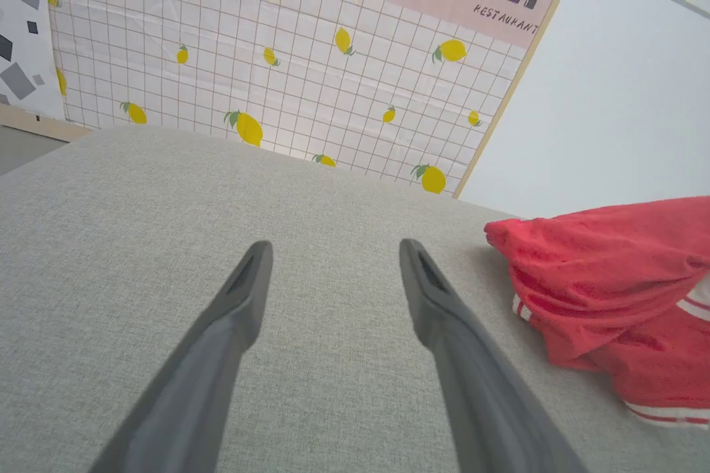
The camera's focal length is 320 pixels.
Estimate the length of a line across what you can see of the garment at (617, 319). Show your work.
Physical size: about 15.0 cm
Edges: (617, 206), (617, 392)
Size in the image = 392 - 206 = 186 px
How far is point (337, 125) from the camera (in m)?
0.932
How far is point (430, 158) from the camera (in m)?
0.963
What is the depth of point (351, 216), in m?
0.353
